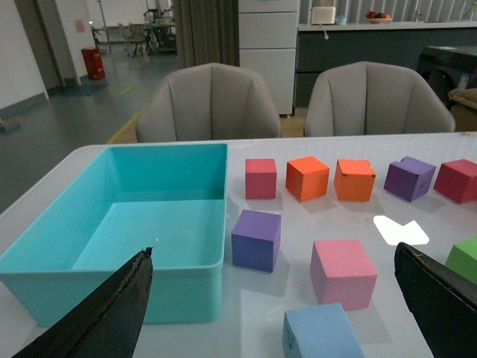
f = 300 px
Do the fingers need to come up or go down in the wrist cam's view to aim at the blue block located at column 317, row 331? Format: JSON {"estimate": "down"}
On which side, left or right, of the fingers is the blue block located at column 317, row 331? Format: JSON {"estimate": "right"}
Tell me the along-axis distance from the gripper's tips to the blue block located at column 317, row 331. Use inches. Format: JSON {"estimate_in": 3.6}
